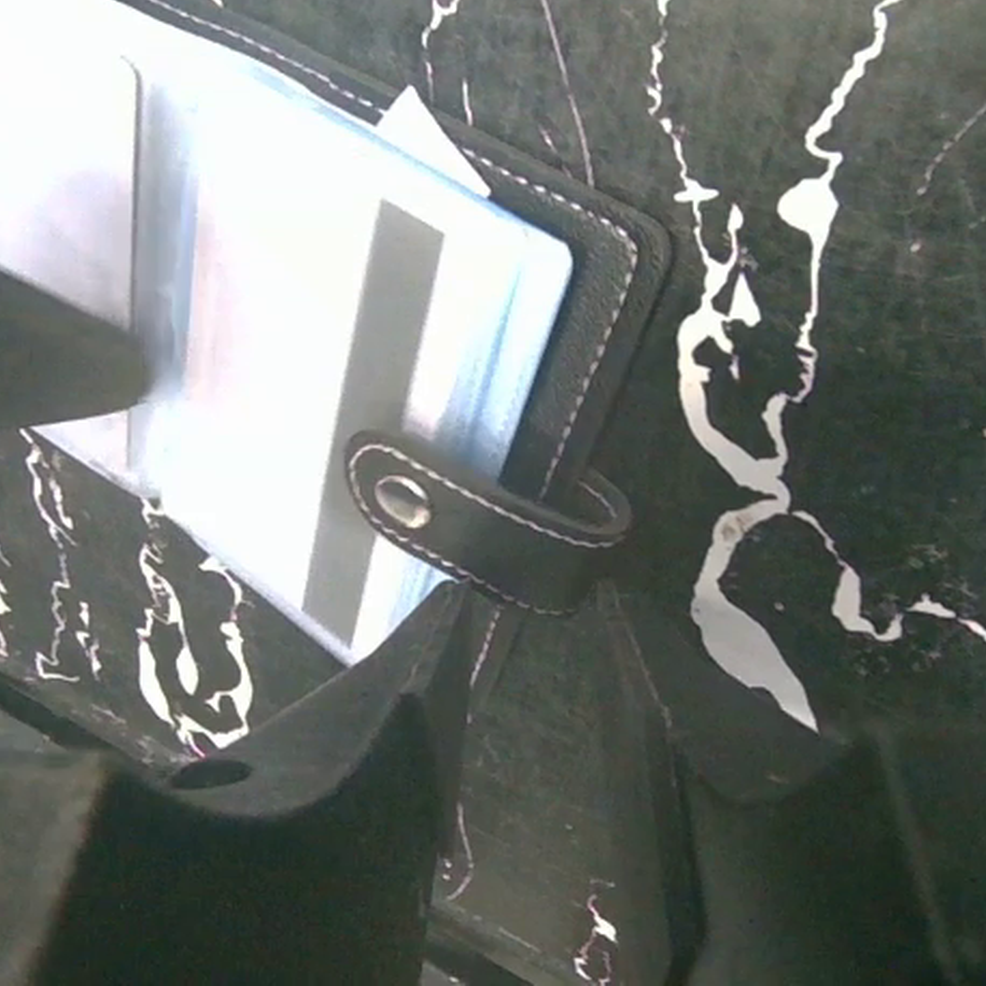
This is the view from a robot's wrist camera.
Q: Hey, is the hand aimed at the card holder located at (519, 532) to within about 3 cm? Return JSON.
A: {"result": true}
